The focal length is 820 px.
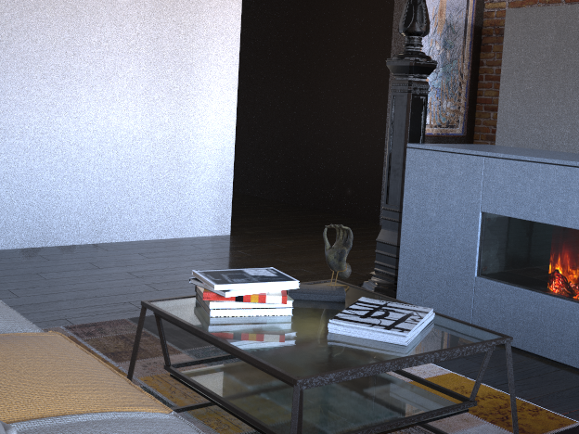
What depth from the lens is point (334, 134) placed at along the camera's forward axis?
292 inches

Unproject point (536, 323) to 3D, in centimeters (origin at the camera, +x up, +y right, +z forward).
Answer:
(-44, 104, 352)

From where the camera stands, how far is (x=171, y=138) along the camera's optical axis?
18.6ft

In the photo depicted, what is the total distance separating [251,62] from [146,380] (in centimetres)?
587

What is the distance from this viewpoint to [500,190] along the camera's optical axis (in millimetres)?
3634

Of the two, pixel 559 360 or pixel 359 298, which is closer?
pixel 359 298

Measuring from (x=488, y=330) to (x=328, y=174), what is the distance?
17.0 ft

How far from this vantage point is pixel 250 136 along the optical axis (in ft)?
27.8

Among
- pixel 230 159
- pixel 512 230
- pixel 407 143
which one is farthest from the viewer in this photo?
pixel 230 159

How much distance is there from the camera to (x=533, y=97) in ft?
20.3

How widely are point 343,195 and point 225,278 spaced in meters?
5.01

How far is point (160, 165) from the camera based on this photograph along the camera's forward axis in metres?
5.65

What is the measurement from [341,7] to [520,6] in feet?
5.03

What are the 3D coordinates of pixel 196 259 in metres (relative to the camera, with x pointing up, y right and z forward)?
(-0.26, -0.58, 5.14)

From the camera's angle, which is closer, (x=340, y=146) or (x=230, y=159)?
(x=230, y=159)

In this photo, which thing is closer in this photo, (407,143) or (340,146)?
(407,143)

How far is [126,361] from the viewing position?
3134mm

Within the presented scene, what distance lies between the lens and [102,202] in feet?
17.8

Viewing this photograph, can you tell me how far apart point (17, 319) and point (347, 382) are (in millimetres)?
990

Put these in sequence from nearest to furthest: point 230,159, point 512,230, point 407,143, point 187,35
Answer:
point 512,230
point 407,143
point 187,35
point 230,159

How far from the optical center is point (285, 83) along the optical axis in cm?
796

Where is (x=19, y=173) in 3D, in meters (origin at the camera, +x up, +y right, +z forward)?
(0.27, -1.68, 5.06)

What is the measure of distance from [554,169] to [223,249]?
103 inches
